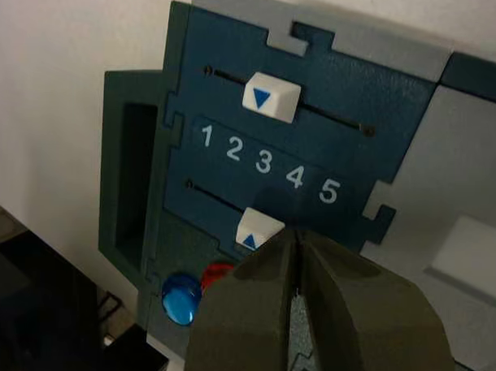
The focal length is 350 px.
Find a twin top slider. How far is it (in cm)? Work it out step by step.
Pixel: (270, 100)
Endpoints: (244, 88), (297, 105)
Span in the image = sqrt((297 - 244)^2 + (105 - 88)^2) = 56 px
True span: about 2.0 cm
Distance = focal length * true span / span in the image = 350 * 2.0 / 56 = 12.5 cm
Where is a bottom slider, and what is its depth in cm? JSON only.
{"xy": [259, 230], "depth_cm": 14.5}
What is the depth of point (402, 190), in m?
0.124
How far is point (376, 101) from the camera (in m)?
0.119
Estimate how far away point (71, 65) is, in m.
0.311
